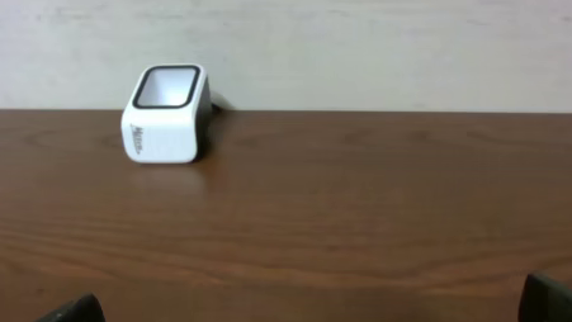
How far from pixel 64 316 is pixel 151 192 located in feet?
1.265

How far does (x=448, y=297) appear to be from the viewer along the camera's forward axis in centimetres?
30.6

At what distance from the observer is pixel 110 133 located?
584 mm

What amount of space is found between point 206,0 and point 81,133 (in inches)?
10.02

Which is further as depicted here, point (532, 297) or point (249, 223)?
point (249, 223)

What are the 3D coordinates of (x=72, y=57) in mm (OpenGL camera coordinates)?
(-305, 148, -601)

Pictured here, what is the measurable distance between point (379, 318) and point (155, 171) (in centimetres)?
31.3

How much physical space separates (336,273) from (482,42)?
387 millimetres

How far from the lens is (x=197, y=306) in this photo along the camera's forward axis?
0.311 m

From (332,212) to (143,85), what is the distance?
27.6 cm

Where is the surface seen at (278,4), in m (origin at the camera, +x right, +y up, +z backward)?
(-0.009, 0.202, -0.536)

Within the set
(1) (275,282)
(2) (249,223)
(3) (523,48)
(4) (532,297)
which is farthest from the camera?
(3) (523,48)

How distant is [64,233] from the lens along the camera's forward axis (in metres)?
0.394

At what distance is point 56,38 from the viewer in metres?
0.590

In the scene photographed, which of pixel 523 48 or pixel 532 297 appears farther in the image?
pixel 523 48

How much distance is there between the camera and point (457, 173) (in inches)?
18.08

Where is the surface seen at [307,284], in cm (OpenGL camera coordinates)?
(1.7, -9.8, -32.5)

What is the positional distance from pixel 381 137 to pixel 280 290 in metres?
0.290

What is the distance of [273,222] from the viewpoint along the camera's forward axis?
395 mm

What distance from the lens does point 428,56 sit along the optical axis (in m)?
0.552

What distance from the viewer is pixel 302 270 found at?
339mm

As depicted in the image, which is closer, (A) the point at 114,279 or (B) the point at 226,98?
(A) the point at 114,279

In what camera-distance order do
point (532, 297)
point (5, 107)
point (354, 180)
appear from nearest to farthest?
point (532, 297), point (354, 180), point (5, 107)
